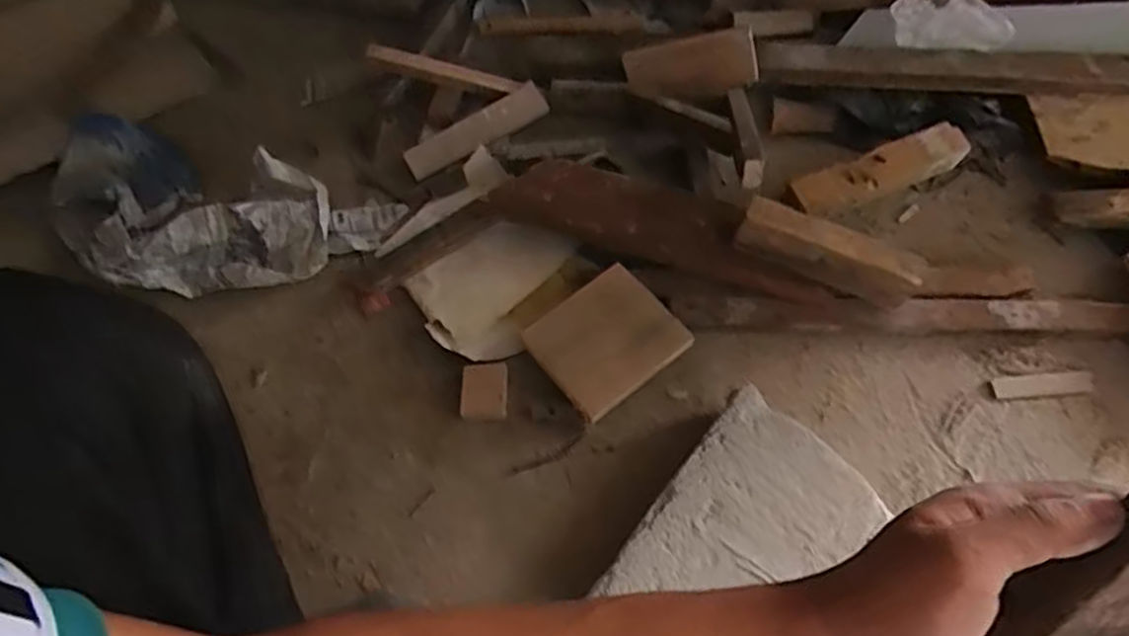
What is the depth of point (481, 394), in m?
0.673
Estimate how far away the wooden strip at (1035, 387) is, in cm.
65.5
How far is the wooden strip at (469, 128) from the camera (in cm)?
79.6
